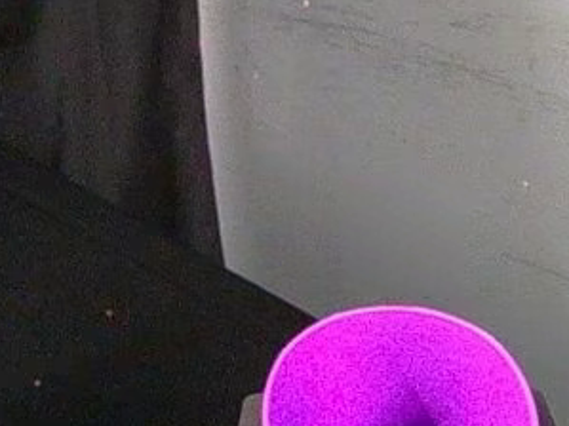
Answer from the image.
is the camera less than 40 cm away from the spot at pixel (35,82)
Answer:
no
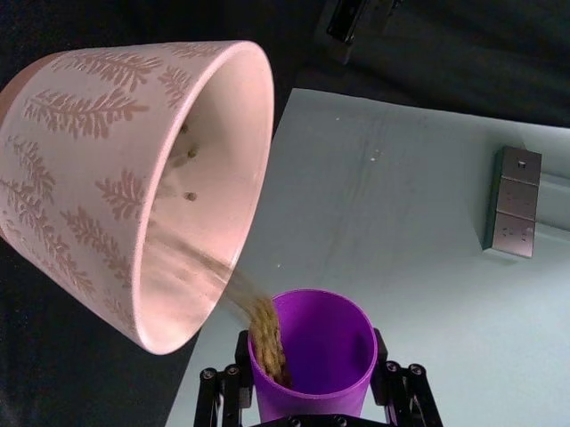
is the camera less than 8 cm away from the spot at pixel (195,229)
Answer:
no
